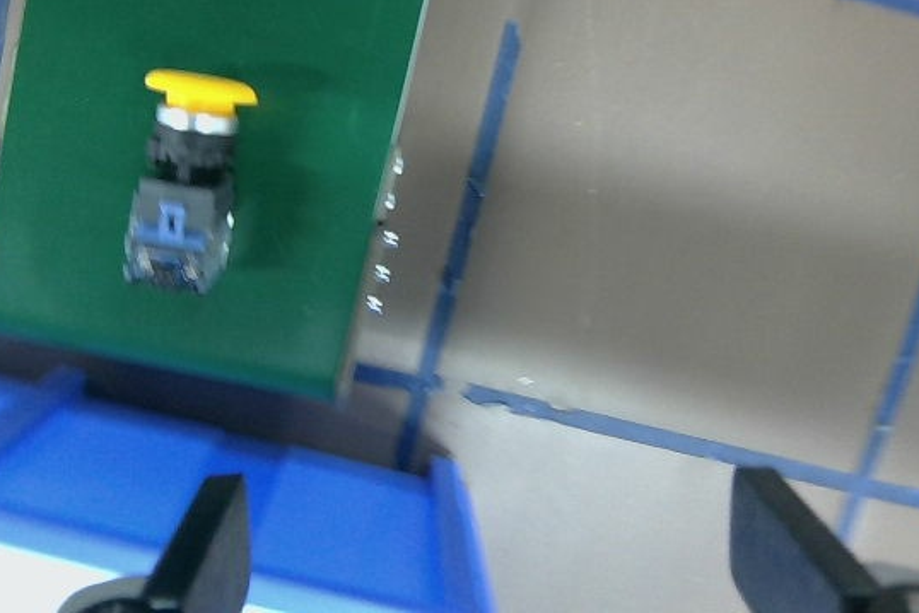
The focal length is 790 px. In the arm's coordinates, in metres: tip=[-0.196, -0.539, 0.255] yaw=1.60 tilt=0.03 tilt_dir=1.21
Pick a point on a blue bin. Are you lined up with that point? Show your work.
Blue bin: pixel (43, 468)
Spot straight below the gripper: (430, 255)
Error right in the image ≈ -0.163 m
Error up in the image ≈ -0.066 m
Image right, in the arm's axes = (cos(yaw), sin(yaw)) = (cos(1.60), sin(1.60)) = (-0.029, 1.000)
Image up, in the arm's axes = (-sin(yaw), cos(yaw)) = (-1.000, -0.029)
Move = error right × image right + error up × image up = -0.163 × (-0.029, 1.000) + (-0.066) × (-1.000, -0.029) = (0.071, -0.161) m
Goal = tip + move = (-0.196, -0.539) + (0.071, -0.161) = (-0.125, -0.700) m
Length of the move = √(0.071² + (-0.161)²) = 0.176 m
Lined up (within 0.02 m)? 0.176 ≥ 0.02, so no
